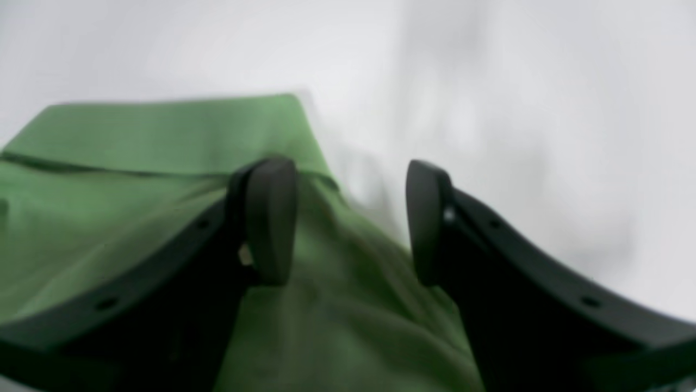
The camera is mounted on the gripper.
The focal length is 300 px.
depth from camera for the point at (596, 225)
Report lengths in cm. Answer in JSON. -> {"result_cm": 13.6}
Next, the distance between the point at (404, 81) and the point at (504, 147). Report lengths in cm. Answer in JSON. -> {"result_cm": 6.3}
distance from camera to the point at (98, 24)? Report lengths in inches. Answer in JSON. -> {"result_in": 7.8}
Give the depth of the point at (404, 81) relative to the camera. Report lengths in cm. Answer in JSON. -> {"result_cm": 16.3}
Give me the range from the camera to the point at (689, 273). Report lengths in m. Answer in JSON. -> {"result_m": 0.127}
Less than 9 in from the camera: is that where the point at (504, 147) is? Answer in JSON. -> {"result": true}
